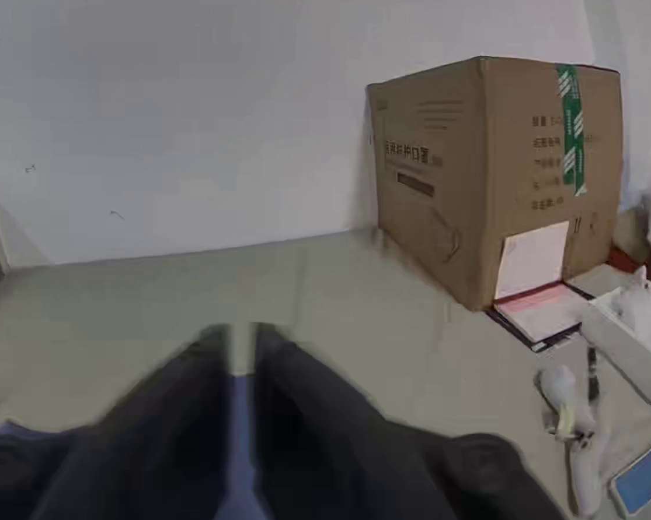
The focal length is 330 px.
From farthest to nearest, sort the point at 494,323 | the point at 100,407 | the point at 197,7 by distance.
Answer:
1. the point at 197,7
2. the point at 494,323
3. the point at 100,407

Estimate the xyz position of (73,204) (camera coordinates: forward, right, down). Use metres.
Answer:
(0.929, -0.890, -0.168)

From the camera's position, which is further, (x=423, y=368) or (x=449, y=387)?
(x=423, y=368)

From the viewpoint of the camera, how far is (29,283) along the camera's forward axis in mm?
822

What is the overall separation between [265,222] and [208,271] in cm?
28.4

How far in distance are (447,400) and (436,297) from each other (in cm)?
30.3

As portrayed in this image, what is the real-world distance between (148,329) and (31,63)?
1.045 meters

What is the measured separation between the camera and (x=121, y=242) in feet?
3.371

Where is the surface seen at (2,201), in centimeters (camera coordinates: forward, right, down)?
(84.1, -123.9, -16.6)

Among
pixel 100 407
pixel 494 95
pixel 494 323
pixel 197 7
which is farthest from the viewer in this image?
pixel 197 7

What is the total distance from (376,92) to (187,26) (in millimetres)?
658

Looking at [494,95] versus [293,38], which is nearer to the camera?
[494,95]

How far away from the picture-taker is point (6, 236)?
898 millimetres

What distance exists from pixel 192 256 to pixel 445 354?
823 mm

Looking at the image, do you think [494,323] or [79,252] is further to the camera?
[79,252]

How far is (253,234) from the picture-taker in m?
1.126

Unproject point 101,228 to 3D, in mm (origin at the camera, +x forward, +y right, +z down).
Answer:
(990, -791, -85)

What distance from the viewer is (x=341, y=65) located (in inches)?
38.34

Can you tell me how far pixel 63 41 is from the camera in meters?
0.692

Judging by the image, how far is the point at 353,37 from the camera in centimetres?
94.3

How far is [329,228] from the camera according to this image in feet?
3.886

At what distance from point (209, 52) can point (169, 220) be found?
59.3 cm

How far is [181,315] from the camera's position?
0.713 metres
